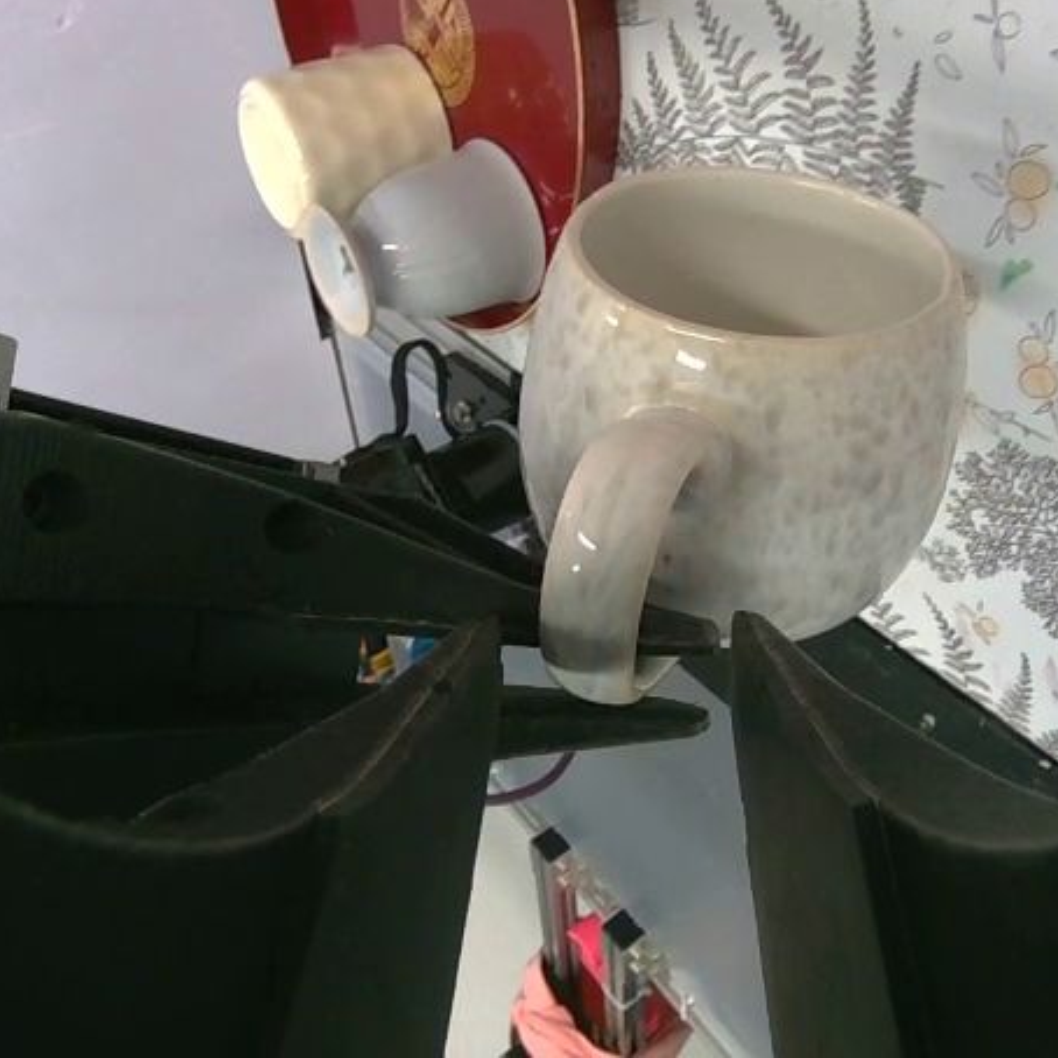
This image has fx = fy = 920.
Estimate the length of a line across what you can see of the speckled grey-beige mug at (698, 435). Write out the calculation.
Physical size ~ 8.7 cm
Edges: (520, 435), (958, 435)
Size in pixels = 958 - 520 = 438 px
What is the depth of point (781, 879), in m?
0.100
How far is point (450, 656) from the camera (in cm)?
11.9
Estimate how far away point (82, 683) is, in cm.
12.9
